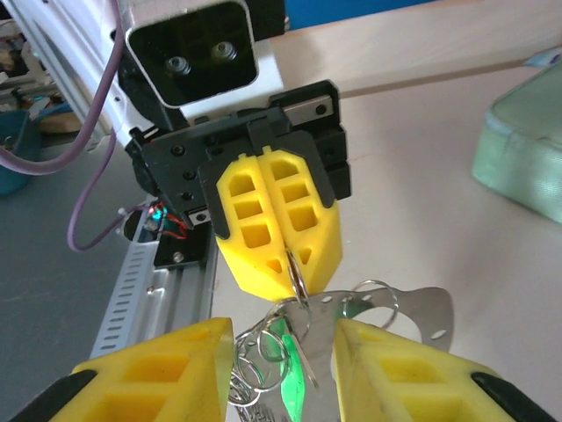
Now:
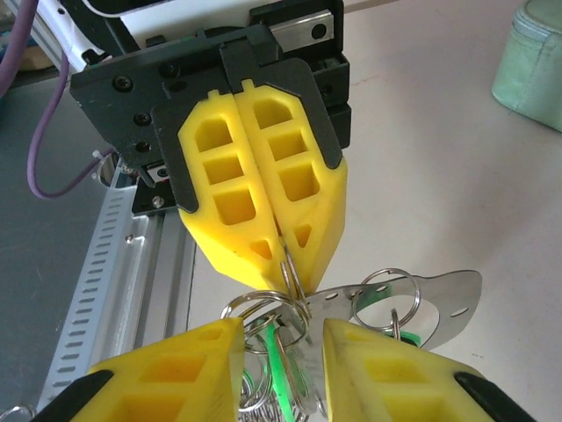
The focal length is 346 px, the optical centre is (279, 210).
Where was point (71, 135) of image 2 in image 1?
[97, 193]
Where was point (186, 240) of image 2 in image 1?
[203, 293]
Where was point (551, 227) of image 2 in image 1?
[526, 290]
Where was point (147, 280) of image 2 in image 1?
[167, 329]
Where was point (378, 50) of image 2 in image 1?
[373, 131]
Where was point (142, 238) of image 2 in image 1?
[162, 290]
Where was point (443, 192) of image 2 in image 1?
[433, 257]
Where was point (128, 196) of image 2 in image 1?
[150, 250]
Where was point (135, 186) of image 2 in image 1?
[157, 242]
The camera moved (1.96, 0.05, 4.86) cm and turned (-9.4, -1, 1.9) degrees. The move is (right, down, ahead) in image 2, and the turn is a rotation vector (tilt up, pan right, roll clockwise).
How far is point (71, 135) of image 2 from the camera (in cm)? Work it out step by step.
Same point in image 1: (97, 193)
Lens distortion: small
Corrected for the turn = (97, 193) rotated by (9.4, 1, -1.9) degrees = (100, 142)
Shift in x = 100 − 71 = 29 px
Pixels from centre = 100 − 279 = -179 px
Depth = (focal length × move right − pixels from centre × move ahead) / shift = (346 × 1.96 − (-179) × 4.86) / 29 = (678.16 − (-869.94)) / 29 = 1548.1 / 29 = 53.4 cm
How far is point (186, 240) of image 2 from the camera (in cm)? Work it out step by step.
Same point in image 1: (203, 293)
Lens distortion: small
Corrected for the turn = (203, 293) rotated by (9.4, 1, -1.9) degrees = (213, 237)
Shift in x = 213 − 186 = 27 px
Pixels from centre = 213 − 279 = -66 px
Depth = (focal length × move right − pixels from centre × move ahead) / shift = (346 × 1.96 − (-66) × 4.86) / 27 = (678.16 − (-320.76)) / 27 = 998.92 / 27 = 37.0 cm
